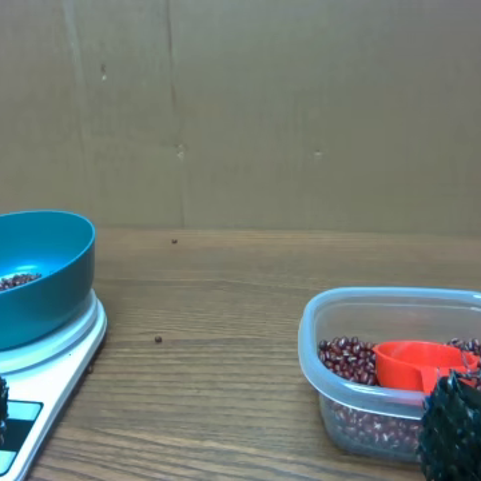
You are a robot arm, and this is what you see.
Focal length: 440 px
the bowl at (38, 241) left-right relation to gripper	left
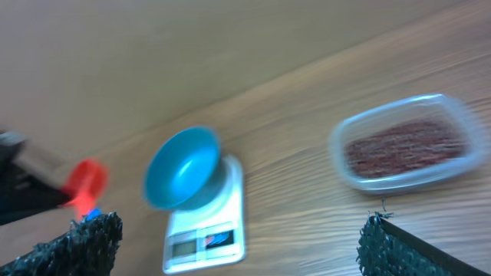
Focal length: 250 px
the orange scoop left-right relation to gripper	left
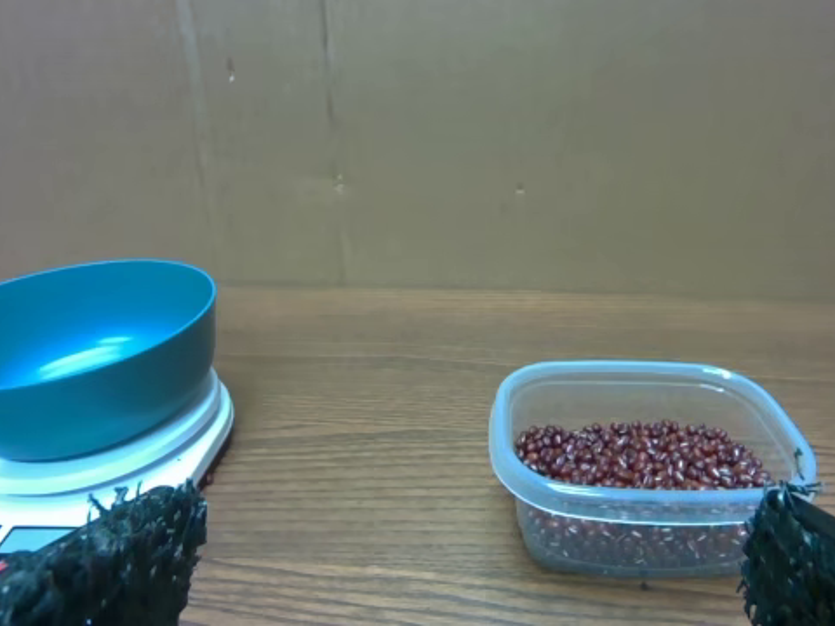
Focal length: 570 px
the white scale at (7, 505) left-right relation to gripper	left
